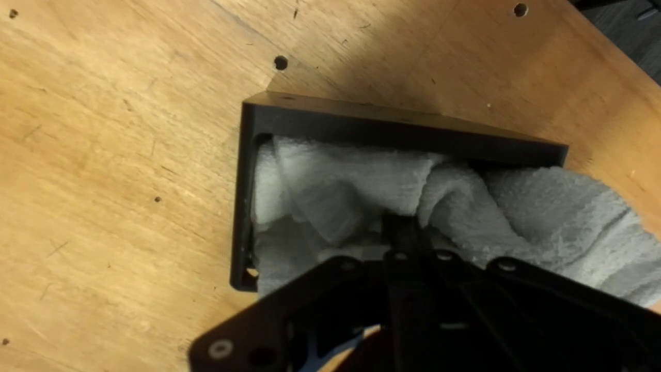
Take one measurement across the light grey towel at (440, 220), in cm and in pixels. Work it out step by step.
Real size ≈ 16.1 cm
Edges: (252, 216), (641, 226)
Apparent size = sqrt((641 - 252)^2 + (226 - 216)^2) = 389 px
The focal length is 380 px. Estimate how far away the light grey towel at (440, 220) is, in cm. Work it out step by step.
Depth = focal length * real size / apparent size = 380 * 16.1 / 389 = 15.7 cm
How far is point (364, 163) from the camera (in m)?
0.17
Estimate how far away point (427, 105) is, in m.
0.28
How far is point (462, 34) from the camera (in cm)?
26.8
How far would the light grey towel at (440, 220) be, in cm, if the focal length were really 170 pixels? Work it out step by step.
Depth = focal length * real size / apparent size = 170 * 16.1 / 389 = 7.0 cm
